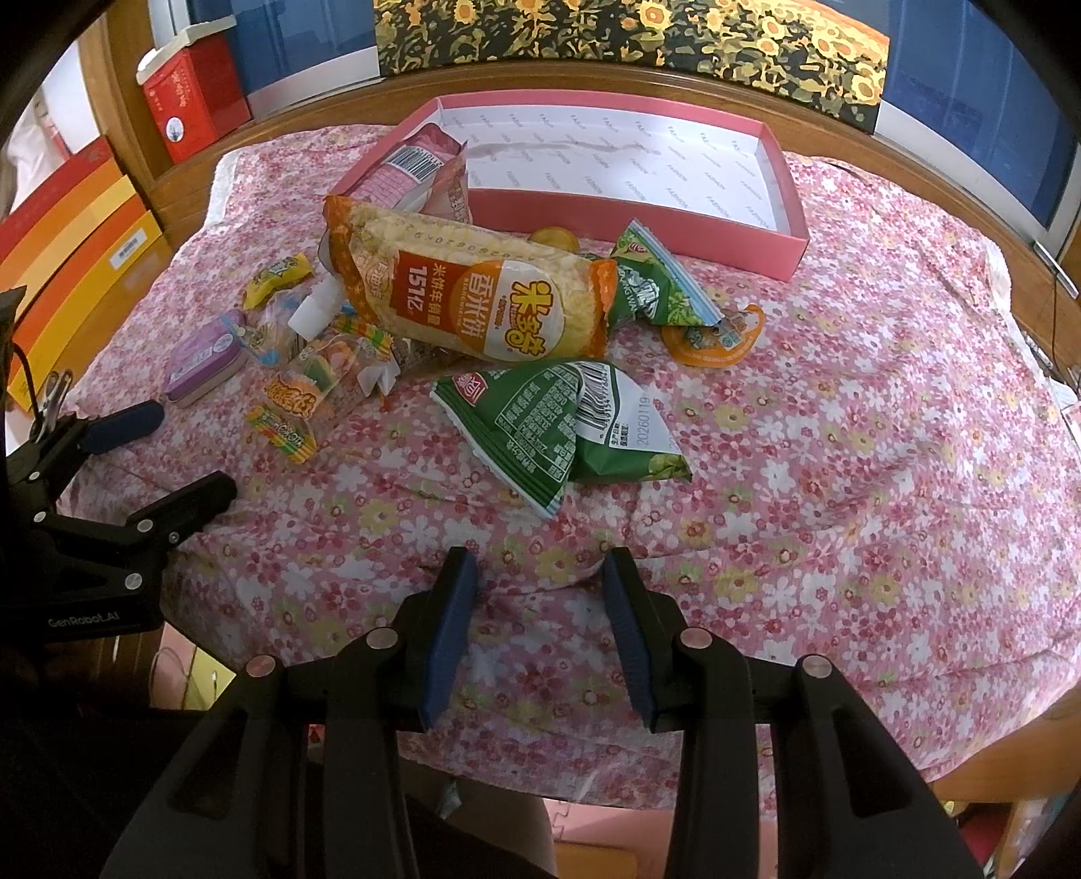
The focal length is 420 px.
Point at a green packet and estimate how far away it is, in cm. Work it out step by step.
Position in the image: (546, 425)
Opposite edges: (476, 453), (653, 404)
Apparent span = √((653 − 476)² + (453 − 404)²) = 184 px
True span ≈ 5.1 cm
Distance = focal length × true span ÷ apparent span = 420 × 5.1 ÷ 184 = 11.6 cm
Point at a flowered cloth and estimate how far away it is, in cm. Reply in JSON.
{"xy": [880, 511], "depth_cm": 11.5}
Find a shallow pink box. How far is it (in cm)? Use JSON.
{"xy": [591, 163], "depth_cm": 23.4}
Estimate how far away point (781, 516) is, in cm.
12.1
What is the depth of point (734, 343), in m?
0.145
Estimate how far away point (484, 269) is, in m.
0.111
